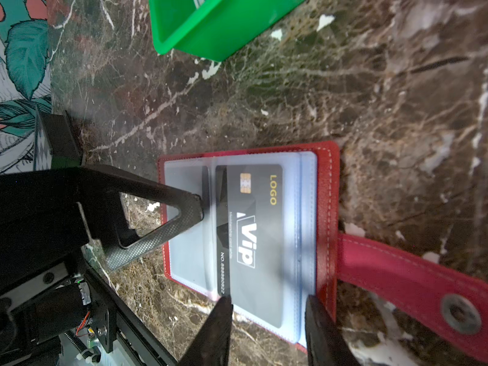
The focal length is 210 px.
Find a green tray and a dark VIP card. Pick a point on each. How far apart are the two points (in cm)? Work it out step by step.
Green tray: at (208, 31), depth ≈ 10.8 cm
Dark VIP card: at (249, 186), depth ≈ 12.0 cm
Difference in the image plane ≈ 7.9 cm
Depth difference = 12.0 - 10.8 = 1.2 cm
Total distance = sqrt(difference in the image plane^2 + depth difference^2) = sqrt(7.9^2 + 1.2^2) = 8.0 cm
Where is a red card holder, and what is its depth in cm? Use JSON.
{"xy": [326, 150], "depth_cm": 9.7}
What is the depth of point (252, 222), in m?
0.120
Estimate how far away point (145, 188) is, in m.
0.124
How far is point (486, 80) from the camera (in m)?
0.070
